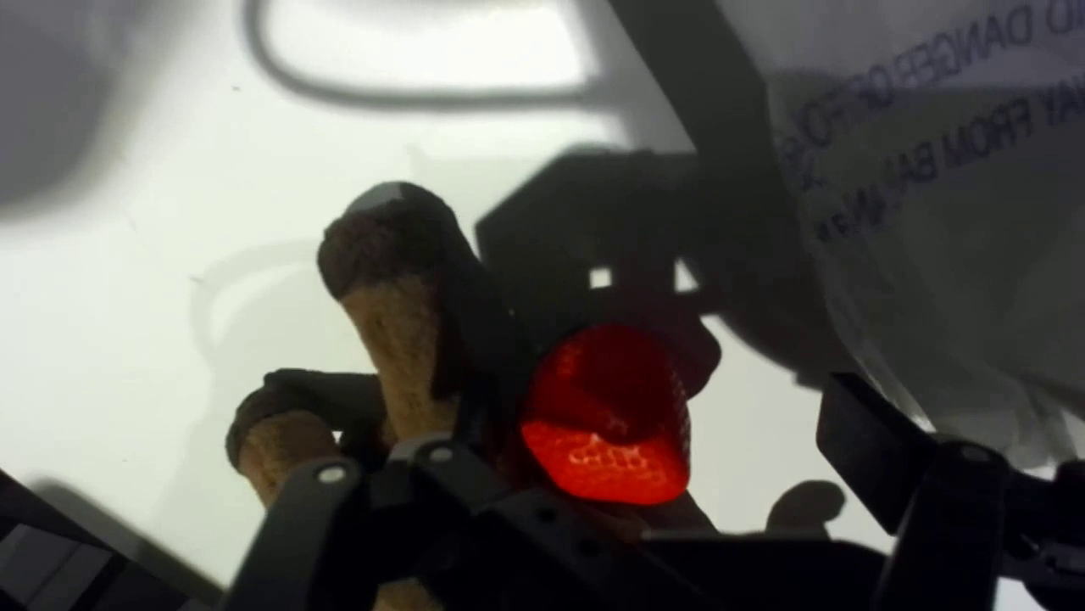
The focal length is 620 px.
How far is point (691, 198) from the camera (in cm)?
14.9
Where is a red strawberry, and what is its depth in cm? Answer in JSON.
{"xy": [604, 418], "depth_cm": 14.5}
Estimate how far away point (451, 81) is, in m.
0.14
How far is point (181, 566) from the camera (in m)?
0.30
